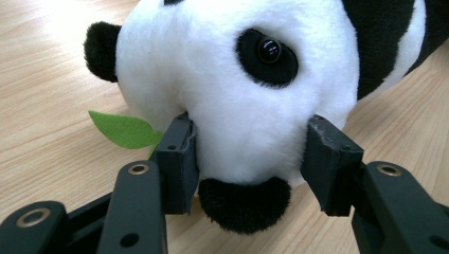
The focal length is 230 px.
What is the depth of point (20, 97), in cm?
16.3
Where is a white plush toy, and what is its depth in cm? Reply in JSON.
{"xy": [253, 64], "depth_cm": 9.2}
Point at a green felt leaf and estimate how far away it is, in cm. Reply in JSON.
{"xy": [129, 132], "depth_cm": 14.1}
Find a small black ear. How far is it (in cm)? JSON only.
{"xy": [100, 43], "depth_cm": 12.5}
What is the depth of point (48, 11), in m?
0.223
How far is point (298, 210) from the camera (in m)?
0.147
